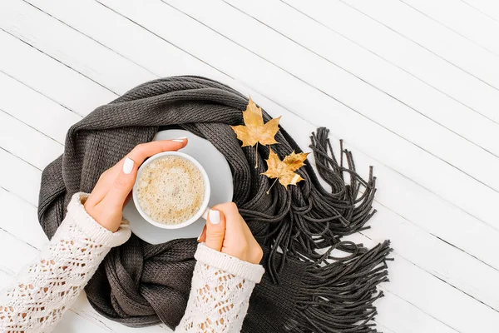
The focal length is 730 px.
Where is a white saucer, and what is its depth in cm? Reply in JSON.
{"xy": [215, 181], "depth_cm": 101.3}
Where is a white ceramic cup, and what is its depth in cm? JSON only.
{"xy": [202, 207], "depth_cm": 94.3}
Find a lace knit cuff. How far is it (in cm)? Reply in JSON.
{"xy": [229, 263], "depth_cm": 95.5}
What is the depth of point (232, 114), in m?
1.071
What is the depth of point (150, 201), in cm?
94.0
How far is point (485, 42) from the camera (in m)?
1.151
